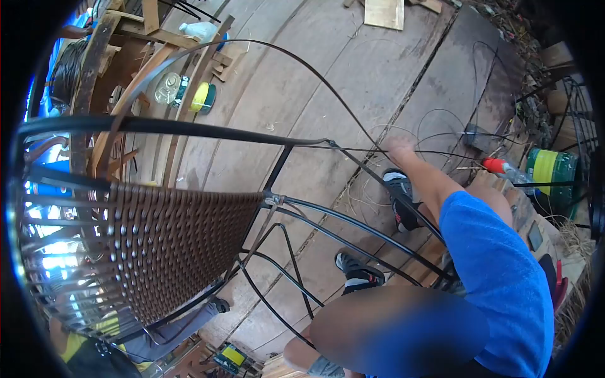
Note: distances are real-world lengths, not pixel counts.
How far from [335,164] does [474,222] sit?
23.00 inches

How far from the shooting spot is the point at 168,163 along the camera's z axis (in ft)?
2.487

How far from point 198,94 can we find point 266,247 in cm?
81.0

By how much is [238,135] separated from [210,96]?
0.809 m

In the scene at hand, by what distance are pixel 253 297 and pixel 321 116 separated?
1.085m

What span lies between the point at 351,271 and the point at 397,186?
1.240 feet

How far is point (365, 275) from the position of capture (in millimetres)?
678

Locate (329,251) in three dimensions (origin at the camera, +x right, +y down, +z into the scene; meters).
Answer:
(0.093, 0.240, 0.804)

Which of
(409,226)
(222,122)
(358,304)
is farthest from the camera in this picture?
(222,122)

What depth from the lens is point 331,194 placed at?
766 millimetres

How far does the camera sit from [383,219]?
0.724 m

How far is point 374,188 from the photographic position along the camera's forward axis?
0.712m

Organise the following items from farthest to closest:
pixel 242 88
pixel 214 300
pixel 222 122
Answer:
pixel 214 300 → pixel 222 122 → pixel 242 88

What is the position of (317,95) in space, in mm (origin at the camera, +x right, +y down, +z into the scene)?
(38, -391, 690)

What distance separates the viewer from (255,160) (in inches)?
32.18

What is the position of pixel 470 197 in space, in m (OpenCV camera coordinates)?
(0.242, 0.004, 0.214)

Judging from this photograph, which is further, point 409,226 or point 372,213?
point 372,213

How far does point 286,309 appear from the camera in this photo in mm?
999

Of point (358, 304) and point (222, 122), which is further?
point (222, 122)

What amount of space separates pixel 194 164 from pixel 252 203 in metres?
0.867

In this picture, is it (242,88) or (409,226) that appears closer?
(409,226)

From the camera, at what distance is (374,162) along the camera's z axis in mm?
688

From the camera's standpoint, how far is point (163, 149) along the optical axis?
1080 mm
